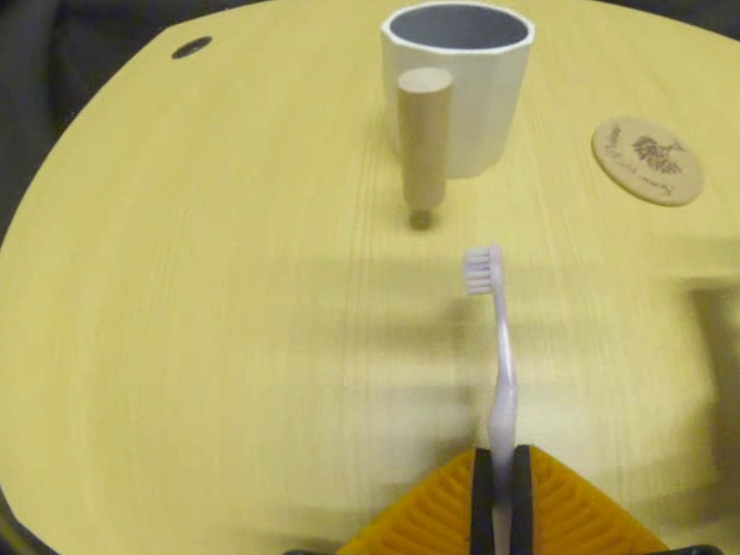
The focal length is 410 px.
Relative to the camera, is the point at [609, 68] farther off than the point at [218, 442]?
=> yes
How far is the point at [456, 23] from me, looking through this camera?
=> 19.5 cm
What's nearer the camera in this picture, the point at [718, 189] or the point at [397, 401]?
=> the point at [397, 401]
Who's closer to the camera, the point at [662, 276] or the point at [698, 417]?
=> the point at [698, 417]
